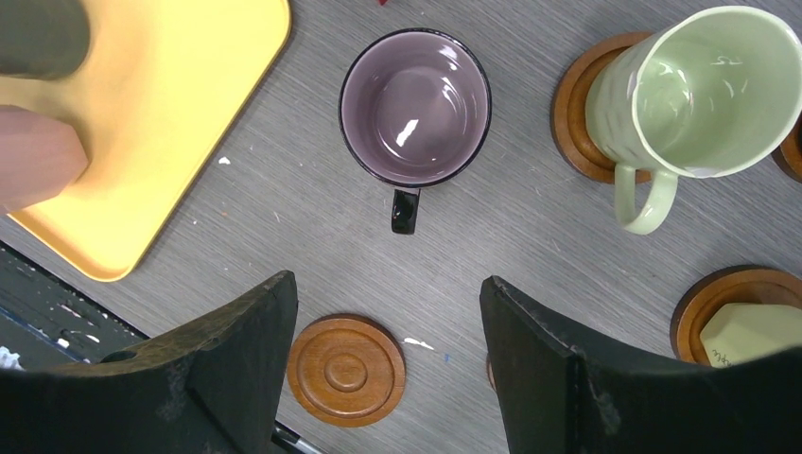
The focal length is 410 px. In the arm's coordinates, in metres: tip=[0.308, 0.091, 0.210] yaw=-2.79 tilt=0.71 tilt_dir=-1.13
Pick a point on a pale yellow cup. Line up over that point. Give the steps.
Pale yellow cup: pixel (752, 331)
Going straight down, the gripper lands at: (404, 230)
Offset right in the picture ≈ 0.239 m
Offset up in the picture ≈ -0.071 m
Picture right, in the arm's axes = (cos(yaw), sin(yaw)) = (cos(-2.79), sin(-2.79)) = (-0.939, -0.344)
Picture up, in the arm's axes = (-sin(yaw), cos(yaw)) = (0.344, -0.939)
Move = offset right × picture right + offset up × picture up = 0.239 × (-0.939, -0.344) + (-0.071) × (0.344, -0.939) = (-0.249, -0.016) m
New position = tip + move = (0.308, 0.091) + (-0.249, -0.016) = (0.059, 0.075) m
Length of the move = √((-0.249)² + (-0.016)²) = 0.250 m
Lined up before the move (within 0.02 m)? 0.250 ≥ 0.02, so no
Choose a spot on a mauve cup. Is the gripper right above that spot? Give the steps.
Mauve cup: pixel (415, 106)
Going straight down, the gripper lands at: (404, 230)
Offset right in the picture ≈ 0.005 m
Offset up in the picture ≈ 0.086 m
Picture right, in the arm's axes = (cos(yaw), sin(yaw)) = (cos(-2.79), sin(-2.79)) = (-0.939, -0.344)
Picture up, in the arm's axes = (-sin(yaw), cos(yaw)) = (0.344, -0.939)
Move = offset right × picture right + offset up × picture up = 0.005 × (-0.939, -0.344) + 0.086 × (0.344, -0.939) = (0.025, -0.082) m
New position = tip + move = (0.308, 0.091) + (0.025, -0.082) = (0.333, 0.009) m
Length of the move = √(0.025² + (-0.082)²) = 0.086 m
Lined up (within 0.02 m)? 0.086 ≥ 0.02, so no
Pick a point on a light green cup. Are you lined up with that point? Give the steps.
Light green cup: pixel (700, 91)
Going straight down, the gripper lands at: (404, 230)
Offset right in the picture ≈ 0.203 m
Offset up in the picture ≈ 0.093 m
Picture right, in the arm's axes = (cos(yaw), sin(yaw)) = (cos(-2.79), sin(-2.79)) = (-0.939, -0.344)
Picture up, in the arm's axes = (-sin(yaw), cos(yaw)) = (0.344, -0.939)
Move = offset right × picture right + offset up × picture up = 0.203 × (-0.939, -0.344) + 0.093 × (0.344, -0.939) = (-0.159, -0.157) m
New position = tip + move = (0.308, 0.091) + (-0.159, -0.157) = (0.149, -0.066) m
Length of the move = √((-0.159)² + (-0.157)²) = 0.223 m
Lined up (within 0.02 m)? 0.223 ≥ 0.02, so no
